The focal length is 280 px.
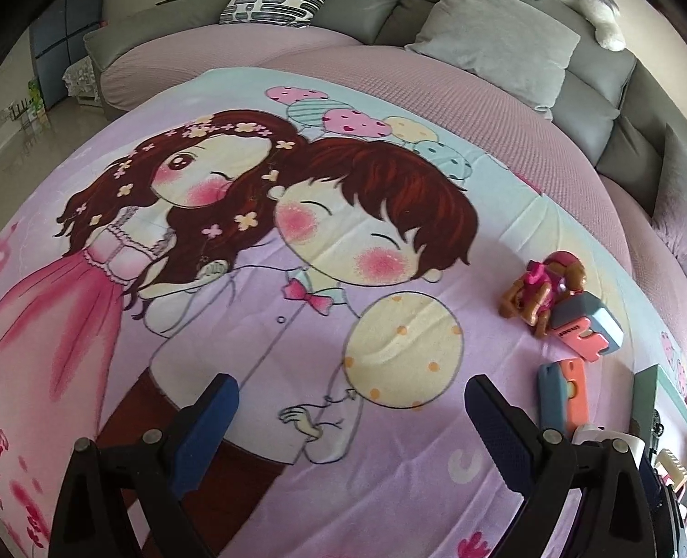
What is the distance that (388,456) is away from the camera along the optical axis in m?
0.109

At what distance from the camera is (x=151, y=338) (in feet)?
0.377

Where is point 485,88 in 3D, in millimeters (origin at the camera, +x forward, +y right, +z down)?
(448, 297, -418)

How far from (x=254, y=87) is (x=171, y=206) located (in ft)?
0.650

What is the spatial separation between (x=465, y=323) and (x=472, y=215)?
9.1 cm

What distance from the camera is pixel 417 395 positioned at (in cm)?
12.6

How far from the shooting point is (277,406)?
0.372 feet

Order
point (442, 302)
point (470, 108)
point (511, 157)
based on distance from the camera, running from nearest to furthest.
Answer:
point (442, 302) < point (511, 157) < point (470, 108)

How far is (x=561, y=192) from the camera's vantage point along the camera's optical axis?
294 mm

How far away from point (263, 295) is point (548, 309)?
0.555ft

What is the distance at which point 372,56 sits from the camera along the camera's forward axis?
430 mm

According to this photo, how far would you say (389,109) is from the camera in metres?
0.277

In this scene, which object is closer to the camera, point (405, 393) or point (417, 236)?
point (405, 393)

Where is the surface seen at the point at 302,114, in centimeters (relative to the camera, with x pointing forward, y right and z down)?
(22.8, -3.8, -15.2)

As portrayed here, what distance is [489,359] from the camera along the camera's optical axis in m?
0.141

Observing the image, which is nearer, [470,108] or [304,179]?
[304,179]

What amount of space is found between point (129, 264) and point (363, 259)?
0.140m

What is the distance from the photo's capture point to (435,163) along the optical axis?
22.3cm

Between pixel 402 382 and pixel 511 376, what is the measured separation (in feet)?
0.232

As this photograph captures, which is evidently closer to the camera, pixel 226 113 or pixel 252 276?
pixel 252 276

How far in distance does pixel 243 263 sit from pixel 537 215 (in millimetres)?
259

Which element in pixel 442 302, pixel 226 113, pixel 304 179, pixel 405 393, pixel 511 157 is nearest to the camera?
pixel 405 393

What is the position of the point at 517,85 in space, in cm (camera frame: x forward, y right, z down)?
(46.9, 41.4, -48.2)
